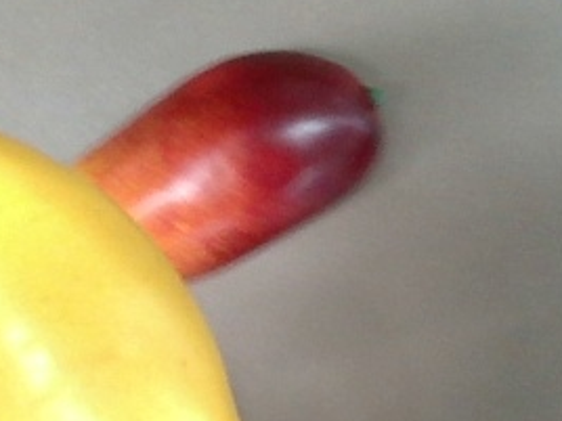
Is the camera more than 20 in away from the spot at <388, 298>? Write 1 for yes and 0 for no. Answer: 0
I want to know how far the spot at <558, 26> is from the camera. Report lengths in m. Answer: ~0.31 m
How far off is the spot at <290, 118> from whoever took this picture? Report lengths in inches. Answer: ~11 in
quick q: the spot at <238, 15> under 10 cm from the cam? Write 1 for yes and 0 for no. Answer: 0
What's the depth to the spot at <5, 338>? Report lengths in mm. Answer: ~108 mm
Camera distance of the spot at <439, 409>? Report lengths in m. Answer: ~0.33 m
